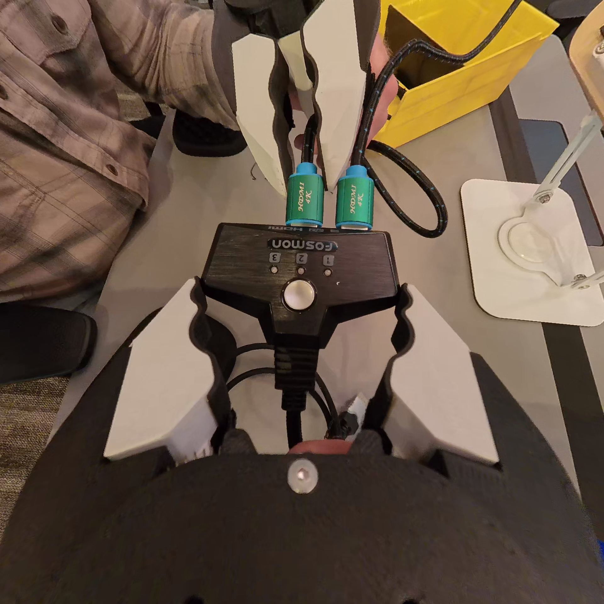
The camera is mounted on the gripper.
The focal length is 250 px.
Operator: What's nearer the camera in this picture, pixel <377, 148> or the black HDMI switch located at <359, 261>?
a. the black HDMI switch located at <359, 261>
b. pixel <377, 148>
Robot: a
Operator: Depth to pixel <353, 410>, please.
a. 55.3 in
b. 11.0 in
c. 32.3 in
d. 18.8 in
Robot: b
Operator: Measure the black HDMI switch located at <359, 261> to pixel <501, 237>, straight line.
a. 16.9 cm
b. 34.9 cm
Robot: b
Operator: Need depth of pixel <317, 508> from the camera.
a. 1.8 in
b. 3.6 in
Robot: a
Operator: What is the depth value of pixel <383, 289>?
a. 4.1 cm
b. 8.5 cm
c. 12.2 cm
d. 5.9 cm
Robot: c
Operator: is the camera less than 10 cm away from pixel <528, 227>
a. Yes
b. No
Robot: b
